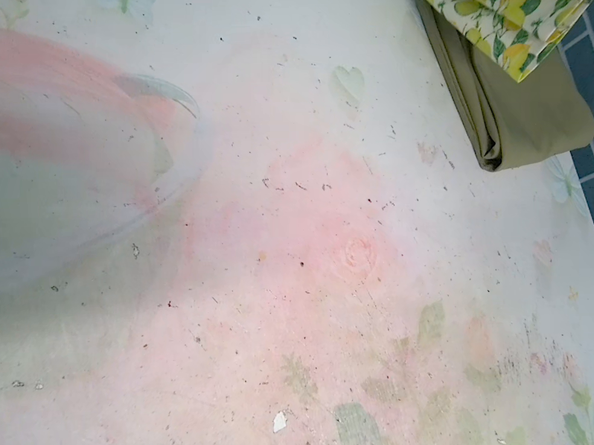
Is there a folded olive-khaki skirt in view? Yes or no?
Yes
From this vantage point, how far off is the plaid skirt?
Plaid skirt not found
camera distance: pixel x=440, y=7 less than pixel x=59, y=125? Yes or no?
No
